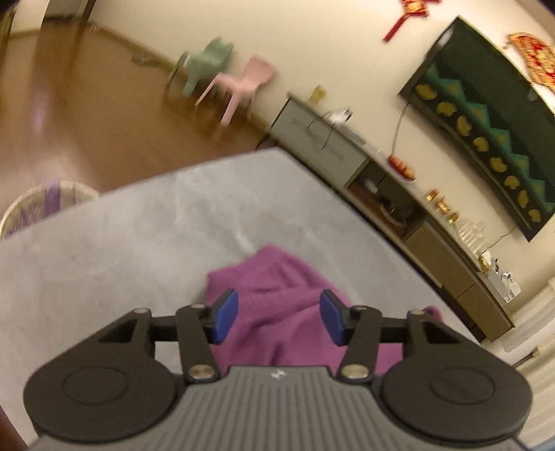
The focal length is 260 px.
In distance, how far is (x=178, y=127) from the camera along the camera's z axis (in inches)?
57.68

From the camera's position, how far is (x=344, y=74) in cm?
161.7

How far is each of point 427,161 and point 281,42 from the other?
1.494m

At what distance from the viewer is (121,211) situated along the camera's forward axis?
0.915ft

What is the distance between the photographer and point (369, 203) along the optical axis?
1.597 m

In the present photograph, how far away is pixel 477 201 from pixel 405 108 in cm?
85.3

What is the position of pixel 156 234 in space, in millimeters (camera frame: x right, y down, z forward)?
(-148, -2, 289)

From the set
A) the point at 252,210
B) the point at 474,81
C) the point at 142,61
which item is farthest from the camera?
the point at 142,61

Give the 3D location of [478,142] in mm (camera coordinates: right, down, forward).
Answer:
(1305, -609, 1248)

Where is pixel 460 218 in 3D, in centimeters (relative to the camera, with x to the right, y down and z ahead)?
(134.6, -13.1, 158.8)

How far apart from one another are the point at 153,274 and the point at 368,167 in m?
1.722

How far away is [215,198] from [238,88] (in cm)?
174.2

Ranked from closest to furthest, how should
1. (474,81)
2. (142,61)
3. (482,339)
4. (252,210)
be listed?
(252,210), (474,81), (482,339), (142,61)

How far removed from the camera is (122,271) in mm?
234

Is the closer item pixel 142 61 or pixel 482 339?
pixel 482 339

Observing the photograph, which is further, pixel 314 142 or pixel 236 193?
pixel 314 142

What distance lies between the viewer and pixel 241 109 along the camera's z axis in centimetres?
209.1

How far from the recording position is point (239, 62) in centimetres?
195.0

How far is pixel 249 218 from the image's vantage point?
405 mm

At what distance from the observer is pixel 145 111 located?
54.93 inches

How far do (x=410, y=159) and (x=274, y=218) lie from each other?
1.614 m

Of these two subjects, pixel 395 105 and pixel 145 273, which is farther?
pixel 395 105

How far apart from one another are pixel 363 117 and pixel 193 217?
1754 millimetres
